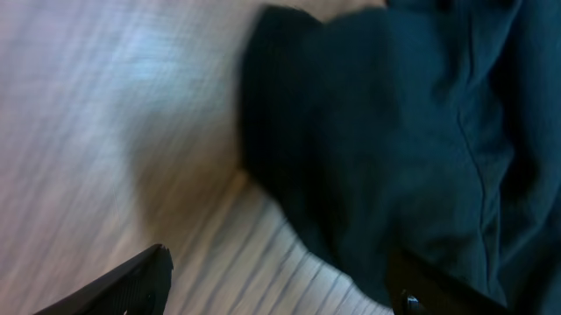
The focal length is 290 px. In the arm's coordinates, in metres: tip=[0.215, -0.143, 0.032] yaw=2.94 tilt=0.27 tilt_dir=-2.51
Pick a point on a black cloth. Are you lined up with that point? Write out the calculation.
Black cloth: at (400, 99)
Going straight down, the gripper lands at: (263, 214)
Error right in the image ~ 0.063 m
Error up in the image ~ 0.052 m
Image right, in the arm's axes = (cos(yaw), sin(yaw)) = (cos(2.94), sin(2.94)) = (-0.980, 0.200)
Image up, in the arm's axes = (-sin(yaw), cos(yaw)) = (-0.200, -0.980)
Move = error right * image right + error up * image up = 0.063 * (-0.980, 0.200) + 0.052 * (-0.200, -0.980) = (-0.072, -0.038) m
Goal = tip + move = (0.215, -0.143) + (-0.072, -0.038) = (0.143, -0.181) m
Length of the move = sqrt((-0.072)**2 + (-0.038)**2) = 0.081 m
Lined up (within 0.02 m)? 0.081 >= 0.02, so no
